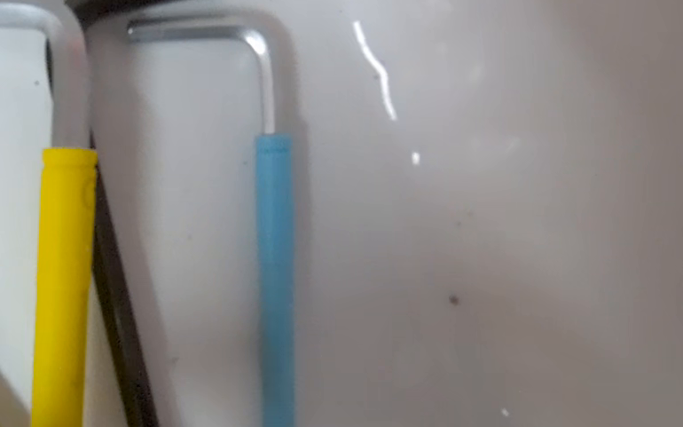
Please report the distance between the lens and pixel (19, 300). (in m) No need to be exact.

about 0.11 meters

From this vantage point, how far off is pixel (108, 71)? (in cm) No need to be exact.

about 11 centimeters

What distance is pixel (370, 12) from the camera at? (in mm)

about 121 millimeters

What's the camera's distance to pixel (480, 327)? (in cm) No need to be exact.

about 14 centimeters

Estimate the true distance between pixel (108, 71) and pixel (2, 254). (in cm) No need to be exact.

about 4 centimeters

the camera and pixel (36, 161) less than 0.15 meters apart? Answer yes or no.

yes

